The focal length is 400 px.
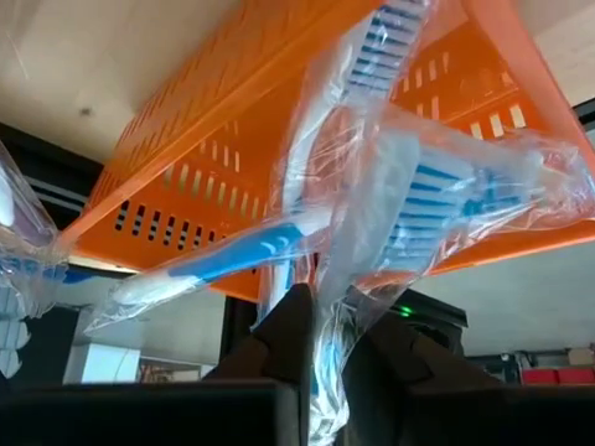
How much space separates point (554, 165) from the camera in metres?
0.082

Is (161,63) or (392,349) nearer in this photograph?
(392,349)

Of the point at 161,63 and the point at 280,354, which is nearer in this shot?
the point at 280,354

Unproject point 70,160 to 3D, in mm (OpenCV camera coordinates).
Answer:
(-112, -31, 193)

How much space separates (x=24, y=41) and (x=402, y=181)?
13.7cm

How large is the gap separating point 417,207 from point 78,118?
147 mm

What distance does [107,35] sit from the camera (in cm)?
12.7

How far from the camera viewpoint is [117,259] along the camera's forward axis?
6.02 inches

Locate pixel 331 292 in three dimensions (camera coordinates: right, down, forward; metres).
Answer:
(0.008, 0.017, 0.095)

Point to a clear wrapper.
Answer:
(336, 279)

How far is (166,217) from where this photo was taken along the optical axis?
6.70 inches

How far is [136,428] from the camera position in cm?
3.5

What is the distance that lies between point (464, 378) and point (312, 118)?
66 millimetres

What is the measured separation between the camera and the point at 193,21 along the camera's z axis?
0.396 ft

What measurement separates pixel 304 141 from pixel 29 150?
153 millimetres

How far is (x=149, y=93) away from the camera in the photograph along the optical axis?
150 millimetres

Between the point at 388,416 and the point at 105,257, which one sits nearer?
the point at 388,416

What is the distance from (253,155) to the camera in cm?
18.8
